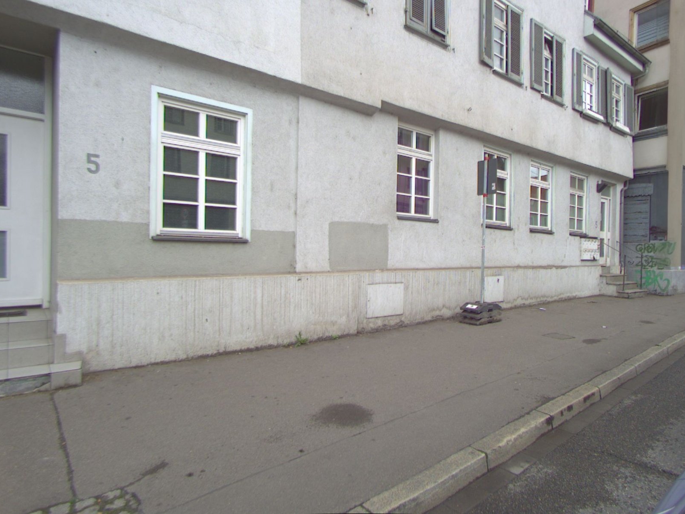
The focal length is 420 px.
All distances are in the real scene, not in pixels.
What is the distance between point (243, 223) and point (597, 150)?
412 inches

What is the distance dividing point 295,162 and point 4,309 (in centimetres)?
377

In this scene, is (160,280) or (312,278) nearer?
(160,280)

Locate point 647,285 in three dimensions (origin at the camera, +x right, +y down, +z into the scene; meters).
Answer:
(9.94, 0.89, 13.37)

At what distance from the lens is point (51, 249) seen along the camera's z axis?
4792 mm

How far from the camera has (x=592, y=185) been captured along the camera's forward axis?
1197cm

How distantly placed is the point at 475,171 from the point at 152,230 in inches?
243

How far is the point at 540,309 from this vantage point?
30.1 feet

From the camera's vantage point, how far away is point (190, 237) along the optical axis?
516 centimetres

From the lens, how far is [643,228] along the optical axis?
44.4ft

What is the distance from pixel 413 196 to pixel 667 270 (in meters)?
10.4

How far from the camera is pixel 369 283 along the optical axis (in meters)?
6.75

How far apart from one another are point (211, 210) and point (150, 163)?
0.87m

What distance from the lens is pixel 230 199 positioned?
564 cm

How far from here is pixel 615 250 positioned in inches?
519

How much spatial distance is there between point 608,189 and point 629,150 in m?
1.27

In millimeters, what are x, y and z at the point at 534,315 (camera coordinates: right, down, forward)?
(3836, 1126, 8295)

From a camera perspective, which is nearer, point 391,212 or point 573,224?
point 391,212

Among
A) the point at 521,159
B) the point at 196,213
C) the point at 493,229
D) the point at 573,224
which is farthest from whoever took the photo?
the point at 573,224

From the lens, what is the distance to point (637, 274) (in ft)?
44.8

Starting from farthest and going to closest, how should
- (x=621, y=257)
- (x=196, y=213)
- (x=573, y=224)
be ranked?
(x=621, y=257) > (x=573, y=224) > (x=196, y=213)

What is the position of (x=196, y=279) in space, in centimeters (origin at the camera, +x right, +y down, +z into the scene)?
(-172, 26, 512)

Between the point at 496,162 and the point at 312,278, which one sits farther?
the point at 496,162
